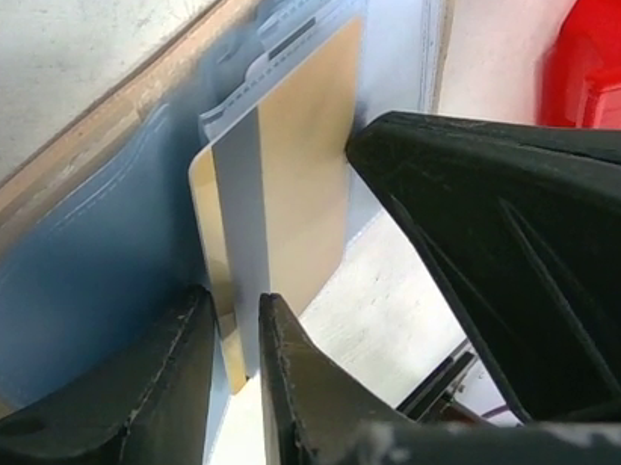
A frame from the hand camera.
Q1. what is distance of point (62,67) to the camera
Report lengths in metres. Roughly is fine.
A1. 0.09

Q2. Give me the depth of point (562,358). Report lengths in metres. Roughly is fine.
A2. 0.16

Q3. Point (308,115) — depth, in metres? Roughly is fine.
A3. 0.14

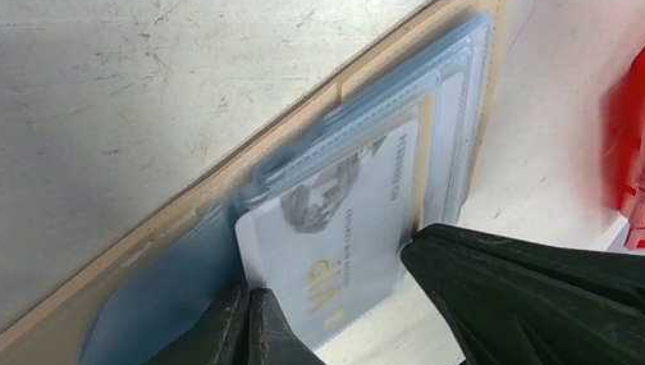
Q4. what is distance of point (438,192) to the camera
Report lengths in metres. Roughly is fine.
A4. 0.18

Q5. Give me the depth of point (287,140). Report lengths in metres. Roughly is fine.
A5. 0.13

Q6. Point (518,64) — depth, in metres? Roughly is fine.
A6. 0.21

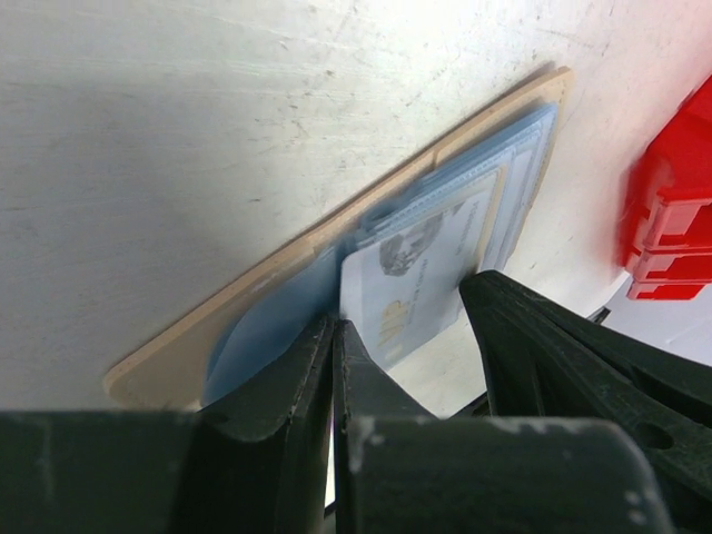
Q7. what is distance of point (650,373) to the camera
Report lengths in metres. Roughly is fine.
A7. 0.15

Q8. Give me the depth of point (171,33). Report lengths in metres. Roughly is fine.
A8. 0.07

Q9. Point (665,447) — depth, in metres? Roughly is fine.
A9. 0.13

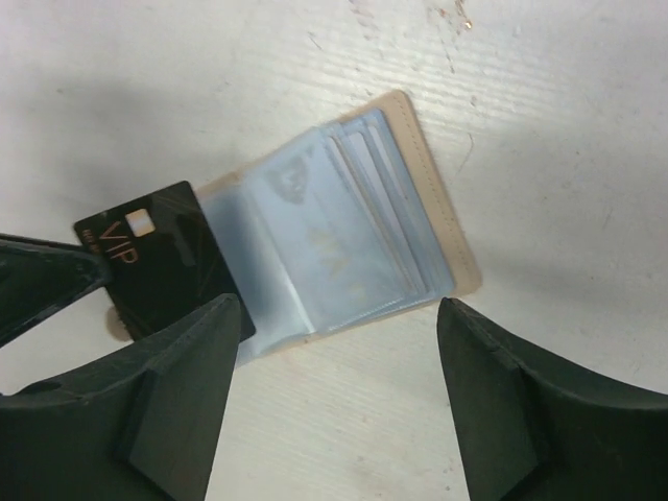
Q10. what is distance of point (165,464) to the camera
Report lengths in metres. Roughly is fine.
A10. 0.09

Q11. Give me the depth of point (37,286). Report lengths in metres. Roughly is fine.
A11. 0.19

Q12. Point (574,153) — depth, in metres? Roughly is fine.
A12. 0.20

